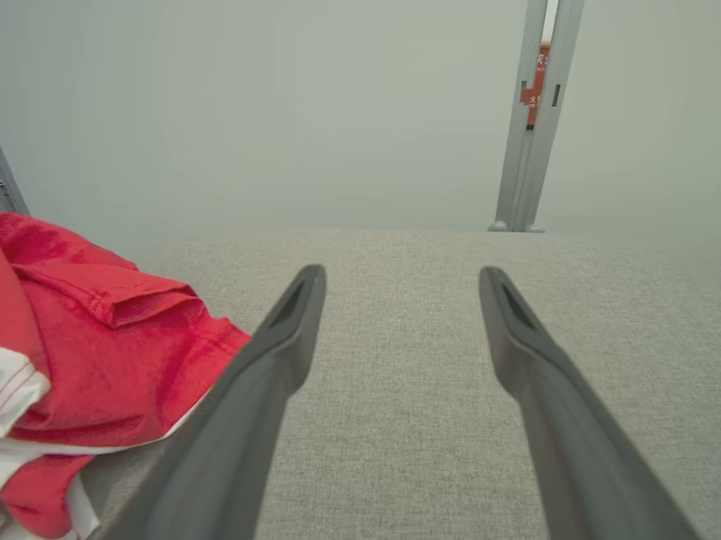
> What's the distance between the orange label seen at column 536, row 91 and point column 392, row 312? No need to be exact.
They're about 53 cm apart.
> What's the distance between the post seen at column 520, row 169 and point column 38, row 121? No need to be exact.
Around 90 cm.
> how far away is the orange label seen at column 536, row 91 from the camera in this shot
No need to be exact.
I'd estimate 61 cm.
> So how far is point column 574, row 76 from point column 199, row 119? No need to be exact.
About 65 cm.
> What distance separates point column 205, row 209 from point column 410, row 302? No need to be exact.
Estimated: 61 cm.
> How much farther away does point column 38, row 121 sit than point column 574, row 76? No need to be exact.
14 cm, approximately.
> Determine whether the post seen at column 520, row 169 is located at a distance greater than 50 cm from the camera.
Yes
